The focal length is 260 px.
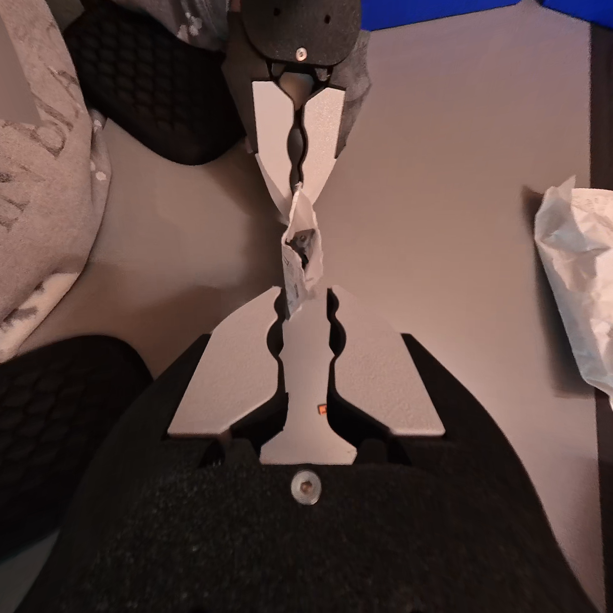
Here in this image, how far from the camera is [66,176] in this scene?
0.19 meters

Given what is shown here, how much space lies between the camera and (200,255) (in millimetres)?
242

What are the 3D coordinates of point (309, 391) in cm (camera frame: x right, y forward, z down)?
(0.3, 23.9, 7.9)

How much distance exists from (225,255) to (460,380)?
0.27 m

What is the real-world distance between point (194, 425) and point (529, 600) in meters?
0.07

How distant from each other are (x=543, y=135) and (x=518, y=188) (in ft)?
0.31

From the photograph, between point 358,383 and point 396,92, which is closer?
point 358,383

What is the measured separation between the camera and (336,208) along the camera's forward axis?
0.27 m

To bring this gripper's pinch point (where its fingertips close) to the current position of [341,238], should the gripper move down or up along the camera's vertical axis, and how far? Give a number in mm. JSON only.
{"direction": "up", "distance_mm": 62}

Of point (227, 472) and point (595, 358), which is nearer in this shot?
point (227, 472)

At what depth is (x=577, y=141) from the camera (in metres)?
0.34

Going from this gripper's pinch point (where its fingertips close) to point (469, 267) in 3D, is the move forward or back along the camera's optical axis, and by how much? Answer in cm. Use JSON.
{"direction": "forward", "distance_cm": 14.1}

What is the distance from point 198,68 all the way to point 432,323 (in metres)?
0.34

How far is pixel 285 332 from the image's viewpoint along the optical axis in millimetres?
243

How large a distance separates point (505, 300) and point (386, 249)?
0.15m

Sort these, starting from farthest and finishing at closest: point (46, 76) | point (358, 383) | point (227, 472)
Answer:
point (46, 76) > point (358, 383) > point (227, 472)

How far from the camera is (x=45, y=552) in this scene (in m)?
0.19

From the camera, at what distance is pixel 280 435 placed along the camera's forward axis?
22.9 cm

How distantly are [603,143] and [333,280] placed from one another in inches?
16.89

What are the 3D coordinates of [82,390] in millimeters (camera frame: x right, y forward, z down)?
(-169, 194, 63)

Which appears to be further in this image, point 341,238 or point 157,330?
point 341,238

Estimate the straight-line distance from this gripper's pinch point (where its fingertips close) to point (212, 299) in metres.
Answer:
0.13

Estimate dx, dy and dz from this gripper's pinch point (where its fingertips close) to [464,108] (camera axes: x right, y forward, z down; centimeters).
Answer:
(19.5, 17.4, -23.7)

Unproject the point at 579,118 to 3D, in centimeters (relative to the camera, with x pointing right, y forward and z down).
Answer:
(36.8, 34.7, -25.3)

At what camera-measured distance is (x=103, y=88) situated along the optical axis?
23.2 centimetres

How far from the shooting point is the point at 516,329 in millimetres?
283

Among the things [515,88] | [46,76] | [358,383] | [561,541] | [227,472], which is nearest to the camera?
[227,472]
